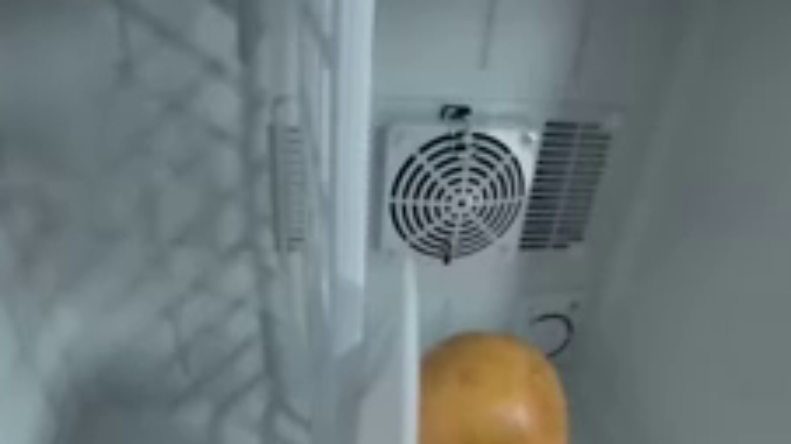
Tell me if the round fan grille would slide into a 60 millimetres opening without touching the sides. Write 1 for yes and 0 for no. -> 0
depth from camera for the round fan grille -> Close to 295 millimetres.
